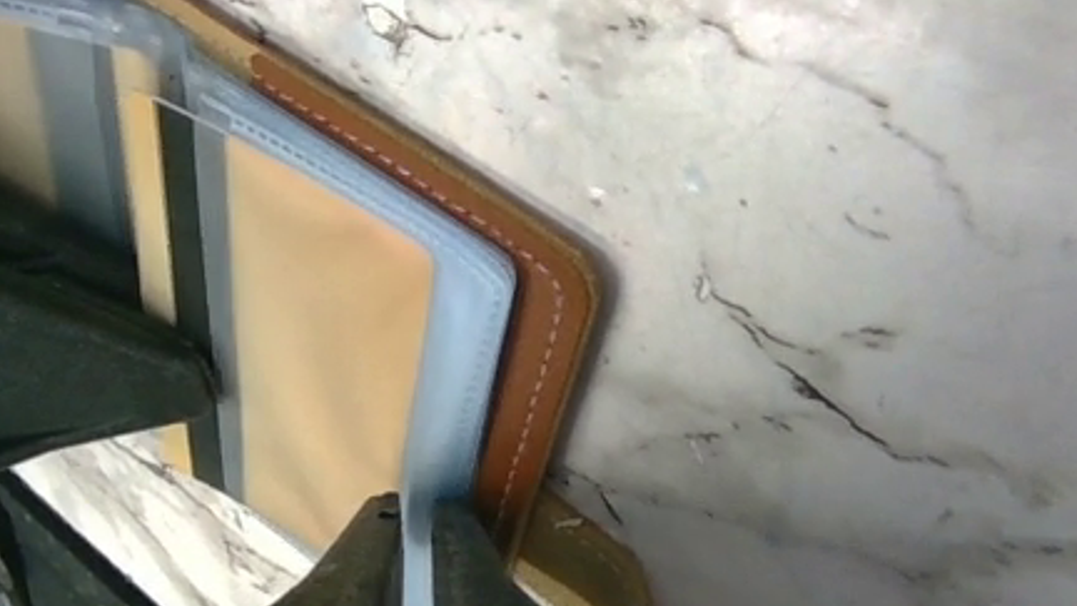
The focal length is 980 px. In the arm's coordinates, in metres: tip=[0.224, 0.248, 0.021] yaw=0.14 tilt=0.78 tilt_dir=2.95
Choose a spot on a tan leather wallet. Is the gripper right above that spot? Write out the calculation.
Tan leather wallet: pixel (574, 564)
Spot straight below the gripper: (431, 510)
Error right in the image ~ 0.023 m
Error up in the image ~ 0.002 m
Image right, in the arm's axes = (cos(yaw), sin(yaw)) = (cos(0.14), sin(0.14)) = (0.990, 0.140)
Image up, in the arm's axes = (-sin(yaw), cos(yaw)) = (-0.140, 0.990)
Move = error right * image right + error up * image up = 0.023 * (0.990, 0.140) + 0.002 * (-0.140, 0.990) = (0.022, 0.005) m
New position = tip + move = (0.224, 0.248) + (0.022, 0.005) = (0.246, 0.253) m
Length of the move = sqrt(0.022**2 + 0.005**2) = 0.023 m
Lined up (within 0.02 m)? 0.023 >= 0.02, so no
